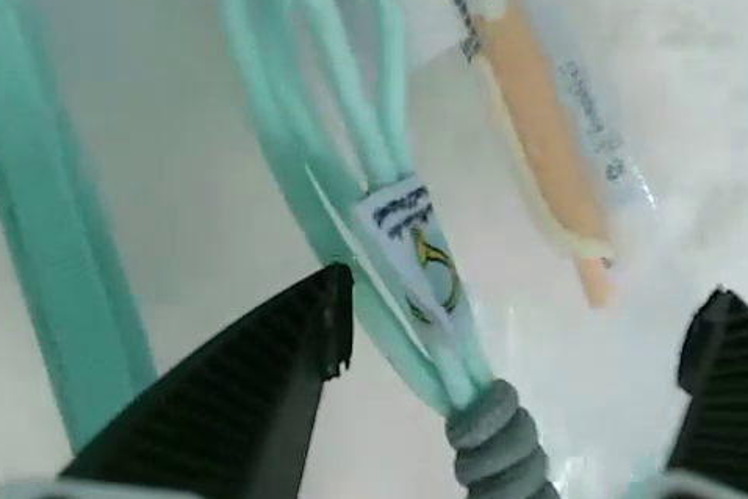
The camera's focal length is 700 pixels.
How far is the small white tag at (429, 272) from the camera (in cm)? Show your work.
Physical span ≈ 2.8 cm
Endpoints: (383, 188), (458, 324)
Span in pixels = √((458 − 383)² + (324 − 188)²) = 155 px
Distance from the camera = focal length × physical span ÷ span in pixels = 700 × 2.8 ÷ 155 = 12.6 cm
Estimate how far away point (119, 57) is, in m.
0.21
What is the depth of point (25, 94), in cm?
13.0
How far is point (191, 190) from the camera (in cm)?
22.5
